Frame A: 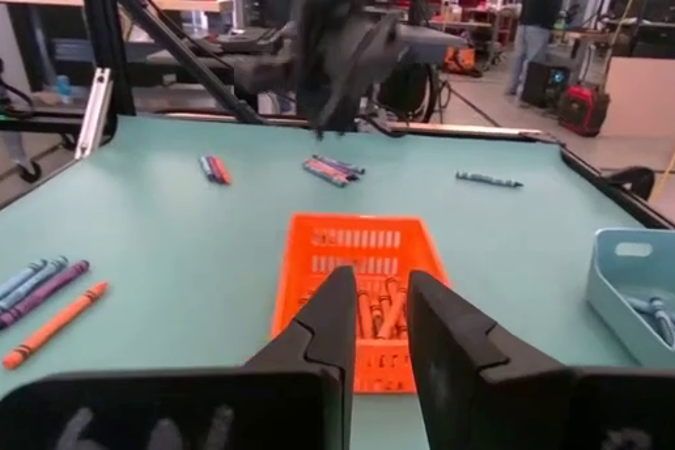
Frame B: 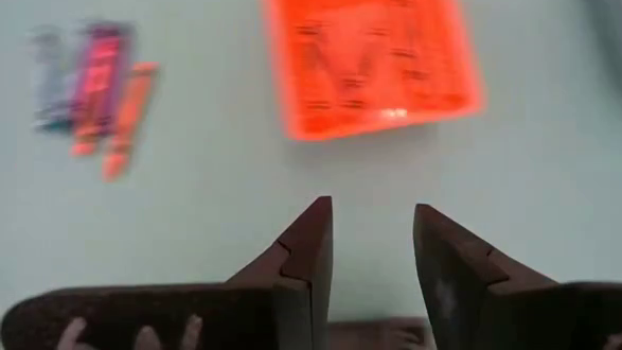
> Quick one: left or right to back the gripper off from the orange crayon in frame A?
right
